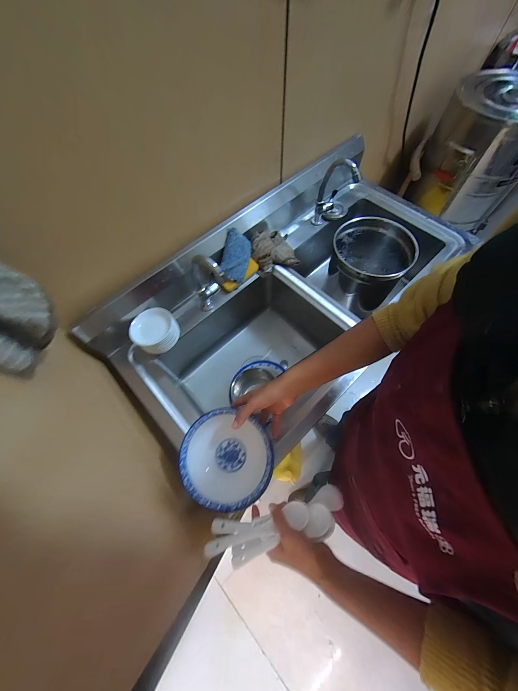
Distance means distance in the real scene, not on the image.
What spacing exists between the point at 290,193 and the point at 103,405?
722mm

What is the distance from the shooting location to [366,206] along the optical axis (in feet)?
2.804

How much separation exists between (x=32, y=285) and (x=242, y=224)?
520mm

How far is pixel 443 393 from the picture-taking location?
17.9 cm

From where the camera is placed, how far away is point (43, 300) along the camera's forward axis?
1.048 ft

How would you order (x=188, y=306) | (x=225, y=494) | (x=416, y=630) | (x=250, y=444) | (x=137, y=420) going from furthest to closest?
(x=188, y=306)
(x=137, y=420)
(x=250, y=444)
(x=225, y=494)
(x=416, y=630)

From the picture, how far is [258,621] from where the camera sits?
3.124 ft

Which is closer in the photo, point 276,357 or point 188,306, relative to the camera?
point 188,306

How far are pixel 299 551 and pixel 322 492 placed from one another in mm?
98

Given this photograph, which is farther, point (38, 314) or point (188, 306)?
point (188, 306)

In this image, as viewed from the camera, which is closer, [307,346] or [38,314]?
[38,314]

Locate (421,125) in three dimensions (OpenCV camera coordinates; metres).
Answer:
(0.688, -0.931, 1.059)

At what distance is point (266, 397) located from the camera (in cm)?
43.2

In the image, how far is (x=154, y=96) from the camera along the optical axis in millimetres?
616

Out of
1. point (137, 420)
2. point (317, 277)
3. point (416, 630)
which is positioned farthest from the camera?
point (317, 277)

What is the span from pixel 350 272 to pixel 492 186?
2.651ft

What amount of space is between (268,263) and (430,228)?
53.6cm

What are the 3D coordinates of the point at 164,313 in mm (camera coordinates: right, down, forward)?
(-230, -78, 611)

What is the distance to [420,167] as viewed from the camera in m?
1.023

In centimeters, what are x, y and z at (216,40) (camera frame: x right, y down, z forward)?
(-7.5, -53.0, 43.5)

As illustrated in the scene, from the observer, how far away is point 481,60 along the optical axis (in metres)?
1.047

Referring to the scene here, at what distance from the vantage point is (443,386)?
0.180m

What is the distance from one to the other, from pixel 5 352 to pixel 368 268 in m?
0.789
